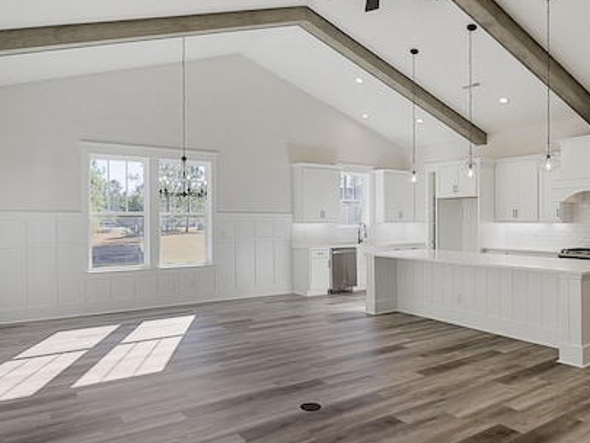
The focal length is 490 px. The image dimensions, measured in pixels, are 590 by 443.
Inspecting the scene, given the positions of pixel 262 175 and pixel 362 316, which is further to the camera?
pixel 262 175

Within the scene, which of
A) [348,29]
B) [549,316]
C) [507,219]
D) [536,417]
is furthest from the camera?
[507,219]

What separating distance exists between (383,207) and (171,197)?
418cm

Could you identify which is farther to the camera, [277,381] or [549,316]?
[549,316]

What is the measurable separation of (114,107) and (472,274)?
5429 mm

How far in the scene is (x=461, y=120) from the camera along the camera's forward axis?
852 cm

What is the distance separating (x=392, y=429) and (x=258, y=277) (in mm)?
5515

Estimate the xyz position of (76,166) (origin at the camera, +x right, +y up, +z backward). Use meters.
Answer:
(-3.01, 0.76, -6.96)

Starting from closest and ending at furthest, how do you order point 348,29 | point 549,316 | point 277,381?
point 277,381 → point 549,316 → point 348,29

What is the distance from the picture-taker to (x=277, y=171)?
8.66m

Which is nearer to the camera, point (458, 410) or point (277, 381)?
point (458, 410)

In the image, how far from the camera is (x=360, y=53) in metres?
7.20

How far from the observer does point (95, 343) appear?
5.47m

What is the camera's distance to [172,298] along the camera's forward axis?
25.2ft

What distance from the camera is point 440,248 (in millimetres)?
9625

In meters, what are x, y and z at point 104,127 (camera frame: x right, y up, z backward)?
(-2.70, 1.34, -7.14)

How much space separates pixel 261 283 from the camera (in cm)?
850

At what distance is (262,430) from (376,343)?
226 cm

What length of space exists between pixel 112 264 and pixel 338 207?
4009mm

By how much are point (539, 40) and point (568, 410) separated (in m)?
4.45

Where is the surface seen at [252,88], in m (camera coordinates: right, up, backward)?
(-0.71, 2.27, -8.42)

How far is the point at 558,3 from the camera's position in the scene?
16.6 feet

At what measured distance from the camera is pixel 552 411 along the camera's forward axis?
3.33 meters
